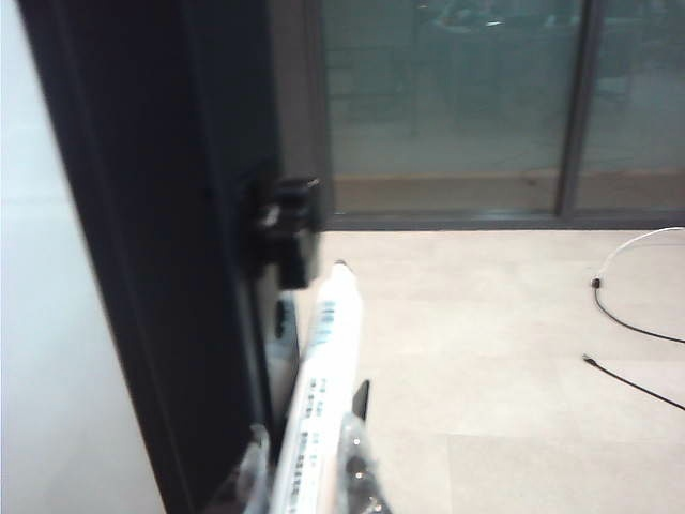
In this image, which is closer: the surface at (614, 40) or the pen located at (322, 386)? The pen located at (322, 386).
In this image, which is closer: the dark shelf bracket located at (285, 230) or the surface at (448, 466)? The dark shelf bracket located at (285, 230).
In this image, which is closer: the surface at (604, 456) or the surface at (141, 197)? The surface at (141, 197).
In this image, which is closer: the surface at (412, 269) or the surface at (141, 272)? The surface at (141, 272).
